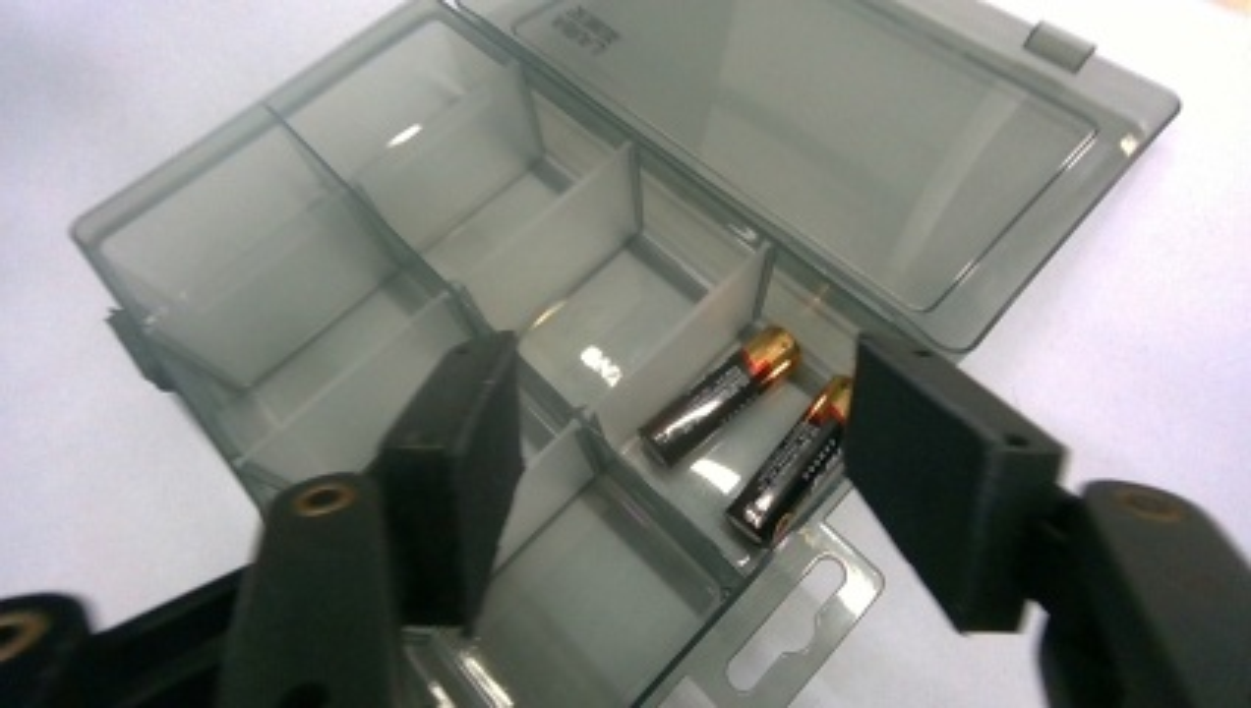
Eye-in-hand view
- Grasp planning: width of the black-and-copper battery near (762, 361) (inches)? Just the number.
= 0.5
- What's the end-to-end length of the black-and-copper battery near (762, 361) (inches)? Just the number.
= 2.0
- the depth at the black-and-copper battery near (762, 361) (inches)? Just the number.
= 6.8
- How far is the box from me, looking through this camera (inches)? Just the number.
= 7.1
